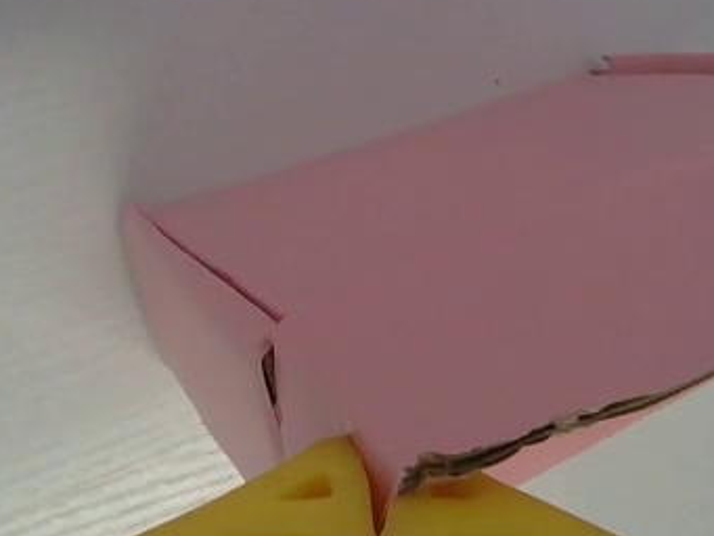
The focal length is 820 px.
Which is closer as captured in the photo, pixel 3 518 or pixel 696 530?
pixel 3 518

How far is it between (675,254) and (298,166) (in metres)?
0.123

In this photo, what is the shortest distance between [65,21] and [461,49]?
4.33 inches

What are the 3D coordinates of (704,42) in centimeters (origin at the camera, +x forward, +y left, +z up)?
(27.8, -12.2, 7.9)

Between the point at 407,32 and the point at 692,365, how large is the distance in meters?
0.154

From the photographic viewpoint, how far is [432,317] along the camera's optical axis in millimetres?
105

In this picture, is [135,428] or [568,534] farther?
[135,428]

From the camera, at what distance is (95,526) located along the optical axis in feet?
0.690

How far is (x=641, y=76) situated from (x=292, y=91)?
111 mm

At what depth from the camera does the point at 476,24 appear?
0.776 feet

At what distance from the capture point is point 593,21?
25.6 cm

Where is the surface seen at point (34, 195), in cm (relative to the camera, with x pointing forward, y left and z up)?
(19.2, 7.5, 1.7)

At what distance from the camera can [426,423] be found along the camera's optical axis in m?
0.089

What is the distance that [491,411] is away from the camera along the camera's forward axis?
3.54 inches

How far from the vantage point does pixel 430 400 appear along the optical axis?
92mm

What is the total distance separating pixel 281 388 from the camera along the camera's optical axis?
0.113 m

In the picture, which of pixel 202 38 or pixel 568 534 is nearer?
pixel 568 534
